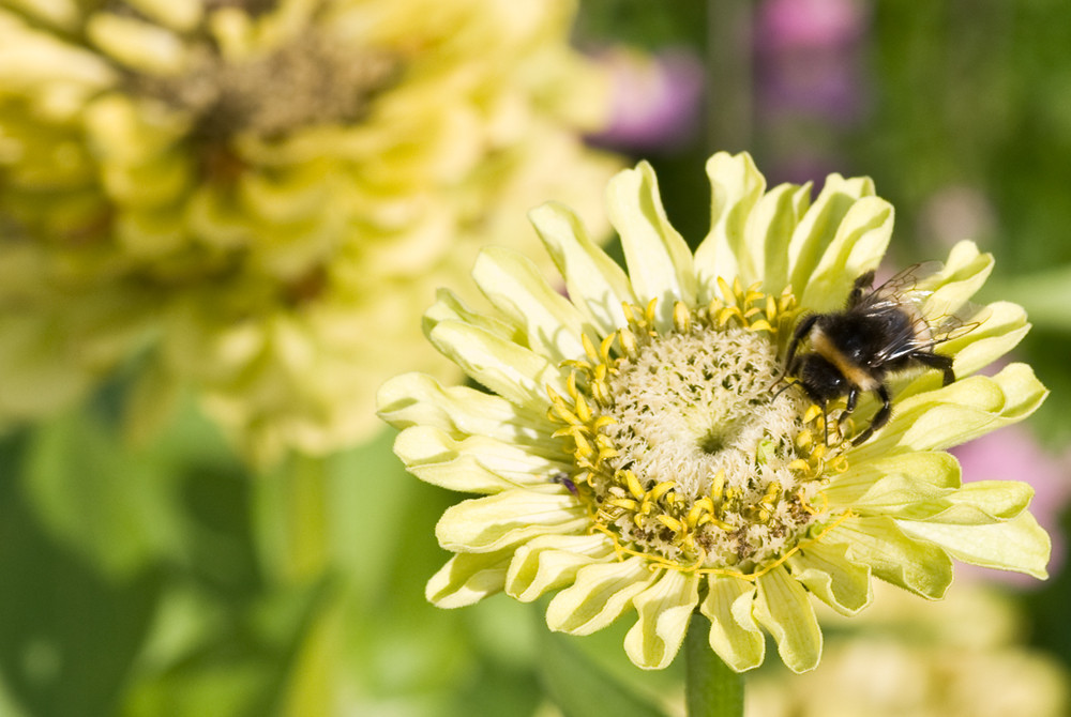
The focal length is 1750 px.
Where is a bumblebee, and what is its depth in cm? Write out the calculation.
Location: (870, 344)
Edge pixels: (801, 384), (938, 269)
Size in the image = √((938 - 801)² + (384 - 269)²) = 179 px
True size ≈ 1.6 cm
Distance from the camera = focal length × true size / size in the image = 1750 × 1.6 / 179 = 15.6 cm
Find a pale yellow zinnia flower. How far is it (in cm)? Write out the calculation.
Location: (706, 427)
Edge pixels: (385, 416), (1022, 416)
Size in the image = 1022 - 385 = 637 px
True size ≈ 5.4 cm
Distance from the camera = focal length × true size / size in the image = 1750 × 5.4 / 637 = 14.8 cm
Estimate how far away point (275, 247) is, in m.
0.18
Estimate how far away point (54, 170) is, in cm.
18.3
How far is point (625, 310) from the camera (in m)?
0.15
